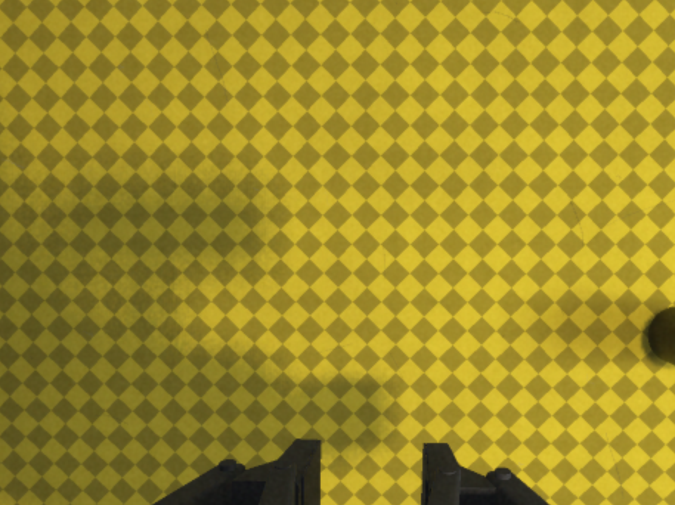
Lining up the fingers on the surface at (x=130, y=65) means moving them 144 millimetres to the left and 176 millimetres up.
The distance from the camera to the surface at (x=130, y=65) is 285 millimetres.
